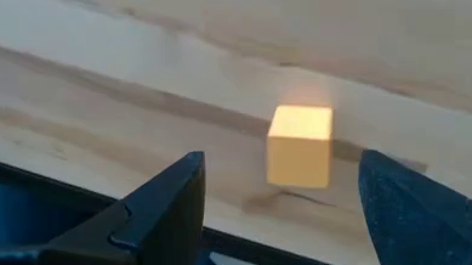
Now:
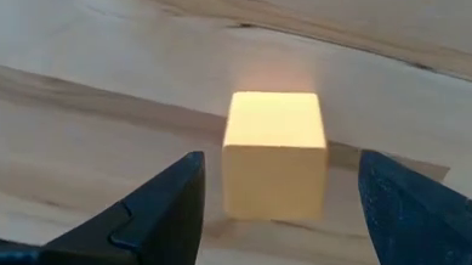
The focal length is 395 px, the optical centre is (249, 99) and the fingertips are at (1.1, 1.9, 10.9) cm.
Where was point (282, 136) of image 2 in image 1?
[305, 132]
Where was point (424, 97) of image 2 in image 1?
[405, 113]
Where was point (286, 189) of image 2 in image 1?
[303, 163]
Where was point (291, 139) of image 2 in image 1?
[308, 132]
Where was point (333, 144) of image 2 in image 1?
[339, 140]
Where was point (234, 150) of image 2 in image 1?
[272, 136]
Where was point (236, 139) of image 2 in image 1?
[275, 132]
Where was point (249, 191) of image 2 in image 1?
[281, 163]
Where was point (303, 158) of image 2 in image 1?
[314, 144]
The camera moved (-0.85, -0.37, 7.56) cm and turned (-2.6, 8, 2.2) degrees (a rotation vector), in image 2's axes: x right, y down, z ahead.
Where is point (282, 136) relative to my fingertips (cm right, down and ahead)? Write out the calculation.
Match in image 1: (305, 132)
Lens distortion: small
With the camera's turn undone = (305, 132) rotated by (2.6, -8, -2.2) degrees = (250, 113)
Shift in x = 250 - 282 = -32 px
Pixels from centre = 250 - 249 = 1 px
Depth = (focal length · move right - pixels from centre · move ahead) / shift = (395 · (-0.85) - 1 · 7.56) / (-32) = (-335.75 - 7.56) / (-32) = -343.31 / (-32) = 10.7 cm
Right of the camera = (x - centre x) · depth / focal length = (282 - 249) · 10.7 / 395 = 0.9 cm
Down from the camera = (y - centre y) · depth / focal length = (136 - 99) · 10.7 / 395 = 1.0 cm
From the fingertips = (right, down, depth) - fingertips = (0.9, 1.0, 10.7) - (1.1, 1.9, 10.9) = (-0.2, -0.9, -0.2) cm
If I closed now, would that point be between the fingertips? yes
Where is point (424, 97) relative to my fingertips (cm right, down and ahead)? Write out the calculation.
Match in image 1: (405, 113)
Lens distortion: small
With the camera's turn undone = (405, 113) rotated by (2.6, -8, -2.2) degrees = (344, 90)
Shift in x = 344 - 424 = -80 px
Pixels from centre = 344 - 249 = 95 px
Depth = (focal length · move right - pixels from centre · move ahead) / shift = (395 · (-0.85) - 95 · 7.56) / (-80) = (-335.75 - 718.2) / (-80) = -1053.95 / (-80) = 13.2 cm
Right of the camera = (x - centre x) · depth / focal length = (424 - 249) · 13.2 / 395 = 5.8 cm
Down from the camera = (y - centre y) · depth / focal length = (97 - 99) · 13.2 / 395 = -0.1 cm
From the fingertips = (right, down, depth) - fingertips = (5.8, -0.1, 13.2) - (1.1, 1.9, 10.9) = (4.7, -2.0, 2.3) cm
If I closed now, would that point be between the fingertips? no
